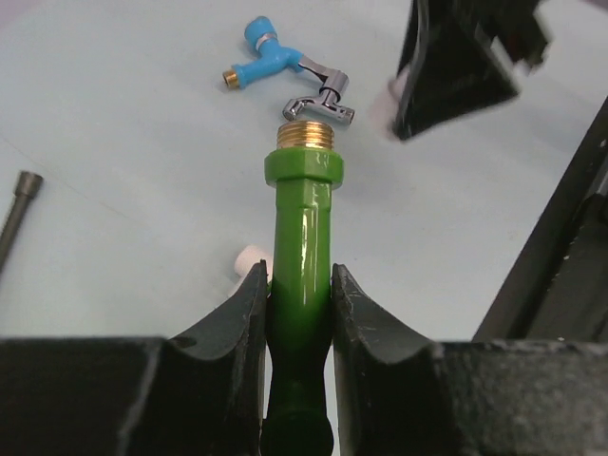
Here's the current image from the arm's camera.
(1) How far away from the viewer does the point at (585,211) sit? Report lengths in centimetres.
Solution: 42.2
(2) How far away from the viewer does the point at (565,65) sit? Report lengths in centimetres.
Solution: 50.9
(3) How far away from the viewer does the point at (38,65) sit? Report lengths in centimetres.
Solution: 47.1
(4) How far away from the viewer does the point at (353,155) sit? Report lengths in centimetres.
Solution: 44.1
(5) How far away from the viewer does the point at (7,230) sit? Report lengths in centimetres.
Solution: 37.6
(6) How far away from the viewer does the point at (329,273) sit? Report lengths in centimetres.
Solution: 12.5
